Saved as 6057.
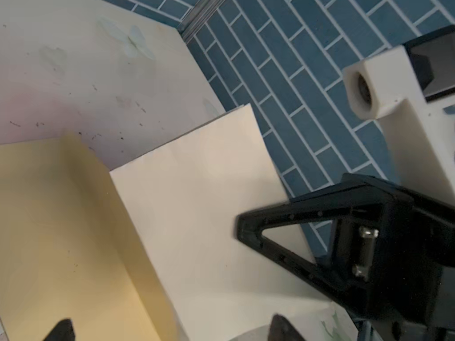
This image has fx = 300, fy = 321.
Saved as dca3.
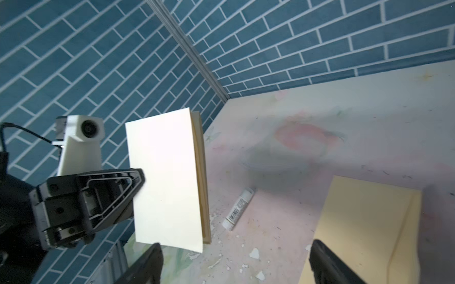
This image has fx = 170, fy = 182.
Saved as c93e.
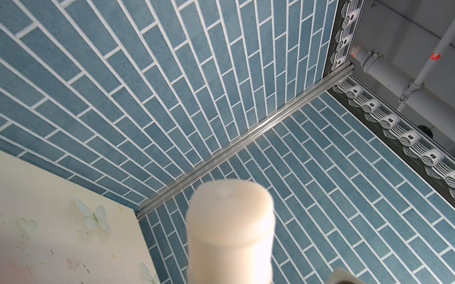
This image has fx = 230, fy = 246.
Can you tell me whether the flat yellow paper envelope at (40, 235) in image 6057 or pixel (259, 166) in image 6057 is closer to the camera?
pixel (259, 166) in image 6057

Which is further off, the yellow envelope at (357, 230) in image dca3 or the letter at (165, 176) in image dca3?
the yellow envelope

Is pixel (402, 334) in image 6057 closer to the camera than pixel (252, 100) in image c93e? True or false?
true

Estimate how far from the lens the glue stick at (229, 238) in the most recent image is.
2.1 inches

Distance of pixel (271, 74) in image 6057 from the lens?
27.2 inches

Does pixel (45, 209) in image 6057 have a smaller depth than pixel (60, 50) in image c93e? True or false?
true

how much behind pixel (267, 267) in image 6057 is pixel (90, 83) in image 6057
6.2 inches

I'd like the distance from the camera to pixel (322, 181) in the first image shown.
26.8 inches

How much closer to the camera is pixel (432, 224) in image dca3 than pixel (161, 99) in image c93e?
15.1 inches

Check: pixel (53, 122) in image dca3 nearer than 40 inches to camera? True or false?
true

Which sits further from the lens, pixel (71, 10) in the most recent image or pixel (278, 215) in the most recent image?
pixel (278, 215) in the most recent image

